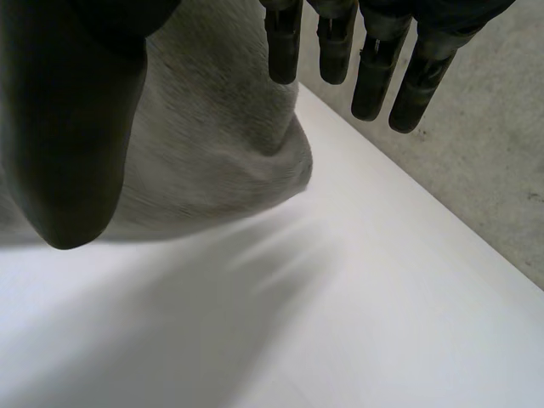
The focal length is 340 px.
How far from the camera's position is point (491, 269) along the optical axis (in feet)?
1.81

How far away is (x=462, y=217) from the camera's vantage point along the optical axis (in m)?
0.61

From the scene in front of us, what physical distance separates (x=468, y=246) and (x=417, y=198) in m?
0.12

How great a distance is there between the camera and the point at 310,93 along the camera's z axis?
2.308 feet

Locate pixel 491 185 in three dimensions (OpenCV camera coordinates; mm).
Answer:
(389, -27, 581)

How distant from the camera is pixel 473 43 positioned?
1.807 feet

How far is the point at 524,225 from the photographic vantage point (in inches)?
22.29

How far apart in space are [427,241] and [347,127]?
0.26m

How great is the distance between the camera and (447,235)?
566 millimetres

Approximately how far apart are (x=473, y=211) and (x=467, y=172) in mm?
73

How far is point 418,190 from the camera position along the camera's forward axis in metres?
0.62

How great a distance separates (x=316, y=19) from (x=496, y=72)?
0.35m

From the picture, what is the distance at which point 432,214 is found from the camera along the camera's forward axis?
0.59 meters

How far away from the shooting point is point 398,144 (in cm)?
65.3

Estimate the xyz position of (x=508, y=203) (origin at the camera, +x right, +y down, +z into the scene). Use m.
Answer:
(0.413, 0.004, 0.572)

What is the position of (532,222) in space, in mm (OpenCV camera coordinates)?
(445, 36, 559)

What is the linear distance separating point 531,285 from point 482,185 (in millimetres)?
187

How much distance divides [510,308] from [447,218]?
0.17m
